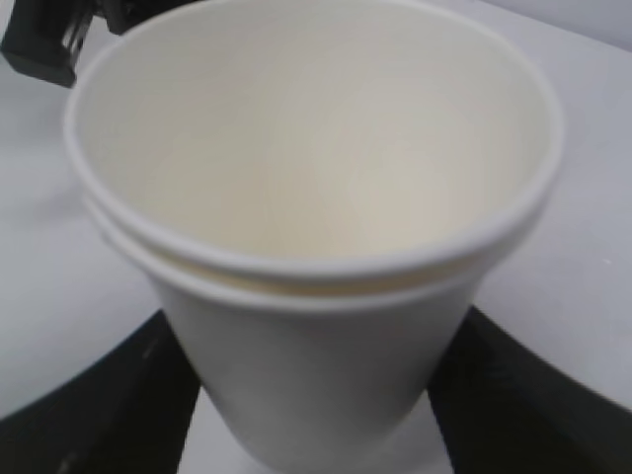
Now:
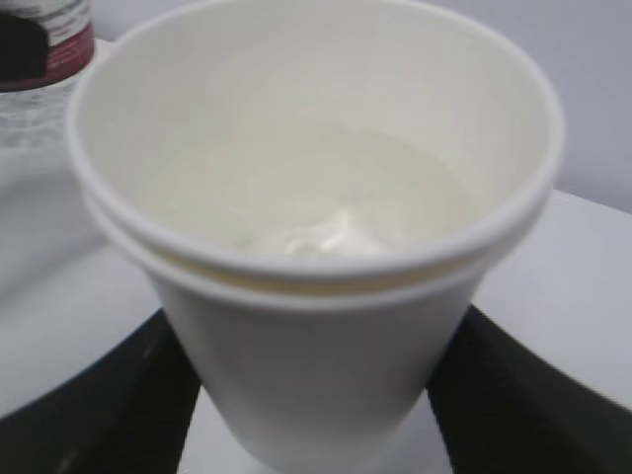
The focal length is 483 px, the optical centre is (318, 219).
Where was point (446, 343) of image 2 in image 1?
on the gripper
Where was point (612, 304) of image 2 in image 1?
out of view
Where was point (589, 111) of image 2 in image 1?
out of view
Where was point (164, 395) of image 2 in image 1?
on the gripper
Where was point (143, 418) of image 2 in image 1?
on the gripper
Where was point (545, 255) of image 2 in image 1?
out of view
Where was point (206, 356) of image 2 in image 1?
on the gripper
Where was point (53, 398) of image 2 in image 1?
on the gripper
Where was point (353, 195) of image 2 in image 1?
out of view
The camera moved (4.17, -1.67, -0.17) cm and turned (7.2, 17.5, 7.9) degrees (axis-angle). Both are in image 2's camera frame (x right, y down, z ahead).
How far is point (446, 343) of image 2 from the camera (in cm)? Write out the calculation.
Same point in image 1: it moves with the camera, so can't triangulate
Depth by eye ≈ 10.3 cm
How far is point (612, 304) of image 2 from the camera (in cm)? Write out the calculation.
Same point in image 1: out of view, so can't triangulate
Depth by eye ≈ 25.6 cm
